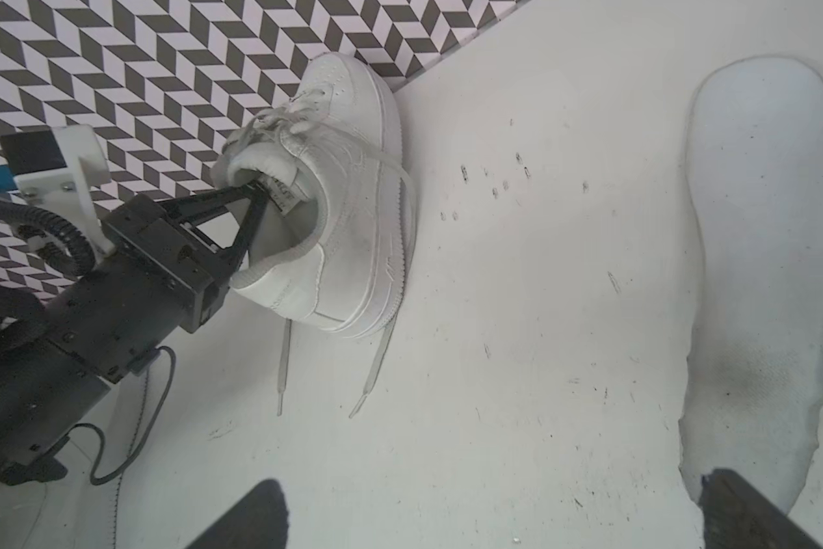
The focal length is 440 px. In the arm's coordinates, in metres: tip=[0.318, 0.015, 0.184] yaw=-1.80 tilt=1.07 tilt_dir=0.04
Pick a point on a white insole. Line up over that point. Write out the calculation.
White insole: pixel (770, 257)
Where the gripper would land: (614, 517)
Error right in the image ≈ 0.104 m
Error up in the image ≈ 0.118 m
Image right, in the arm's axes = (cos(yaw), sin(yaw)) = (cos(-1.80), sin(-1.80)) = (-0.227, -0.974)
Image up, in the arm's axes = (-sin(yaw), cos(yaw)) = (0.974, -0.227)
Move = error right × image right + error up × image up = 0.104 × (-0.227, -0.974) + 0.118 × (0.974, -0.227) = (0.091, -0.128) m
New position = tip + move = (0.318, 0.015) + (0.091, -0.128) = (0.409, -0.113) m
Length of the move = √(0.091² + (-0.128)²) = 0.157 m
Lined up already (within 0.02 m)? 0.157 ≥ 0.02, so no
